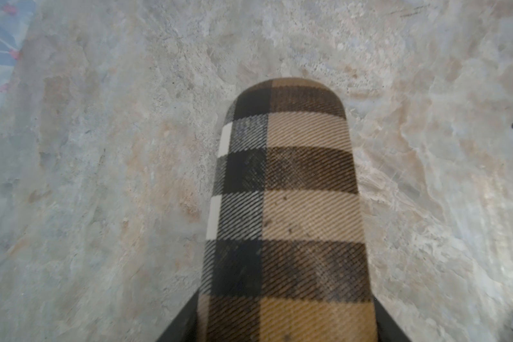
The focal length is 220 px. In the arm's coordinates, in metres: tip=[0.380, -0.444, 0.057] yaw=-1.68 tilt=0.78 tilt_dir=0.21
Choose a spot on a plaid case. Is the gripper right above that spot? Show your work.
Plaid case: pixel (285, 299)
Where the gripper would land: (284, 290)
Error right in the image ≈ 0.009 m
Error up in the image ≈ 0.004 m
Image right, in the arm's axes = (cos(yaw), sin(yaw)) = (cos(-1.68), sin(-1.68)) = (-0.109, -0.994)
Image up, in the arm's axes = (-sin(yaw), cos(yaw)) = (0.994, -0.109)
Move = error right × image right + error up × image up = 0.009 × (-0.109, -0.994) + 0.004 × (0.994, -0.109) = (0.003, -0.009) m
Goal = tip + move = (0.380, -0.444) + (0.003, -0.009) = (0.383, -0.453) m
Length of the move = √(0.003² + (-0.009)²) = 0.009 m
Lined up (within 0.02 m)? 0.009 < 0.02, so yes
